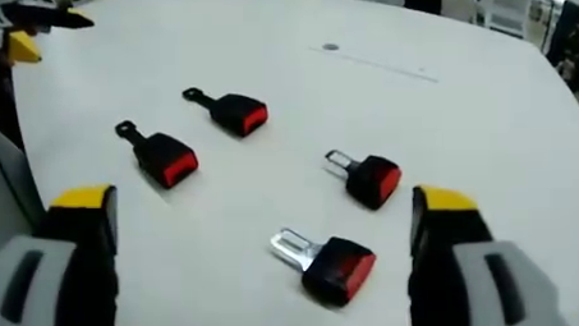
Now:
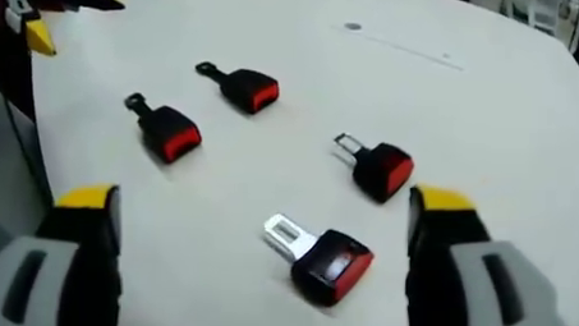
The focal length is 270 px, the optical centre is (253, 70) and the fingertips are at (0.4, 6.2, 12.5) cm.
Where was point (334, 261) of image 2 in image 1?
[343, 265]
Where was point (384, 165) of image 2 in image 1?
[374, 176]
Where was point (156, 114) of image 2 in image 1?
[150, 141]
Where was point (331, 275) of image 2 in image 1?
[342, 278]
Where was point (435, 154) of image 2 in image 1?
[419, 162]
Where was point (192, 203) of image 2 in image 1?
[196, 225]
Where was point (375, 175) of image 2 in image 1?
[367, 186]
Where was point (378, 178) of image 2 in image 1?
[371, 188]
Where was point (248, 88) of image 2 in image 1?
[238, 112]
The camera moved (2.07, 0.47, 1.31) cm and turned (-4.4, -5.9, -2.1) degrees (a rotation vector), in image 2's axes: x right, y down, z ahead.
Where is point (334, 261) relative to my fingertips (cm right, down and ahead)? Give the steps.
In image 1: (343, 265)
Lens distortion: too large to triangulate
Estimated depth ≈ 14.3 cm
Right of the camera ≈ 5.5 cm
Down from the camera ≈ 12.9 cm
From the fingertips = (right, down, depth) − fingertips = (5.5, 12.9, 14.3) − (0.4, 6.2, 12.5) = (5.1, 6.7, 1.8) cm
Between the fingers? no
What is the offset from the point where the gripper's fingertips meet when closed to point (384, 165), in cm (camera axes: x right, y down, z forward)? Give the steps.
In image 1: (374, 176)
Lens distortion: significant, but it mostly cancels in the depth
Without the rotation = (374, 176) rotated by (4.4, 5.9, 2.1) degrees = (401, 162)
Shift in x = 401 − 384 = 17 px
Pixels from centre = 401 − 253 = 148 px
Depth = (focal length × move right − pixels from centre × move ahead) ÷ shift = (270 × 2.07 − 148 × 1.31) ÷ 17 = (558.9 − 193.88) ÷ 17 = 365.02 ÷ 17 = 21.5 cm
Right of the camera ≈ 12.0 cm
Down from the camera ≈ 8.7 cm
From the fingertips = (right, down, depth) − fingertips = (12.0, 8.7, 21.5) − (0.4, 6.2, 12.5) = (11.6, 2.5, 9.0) cm
Between the fingers? no
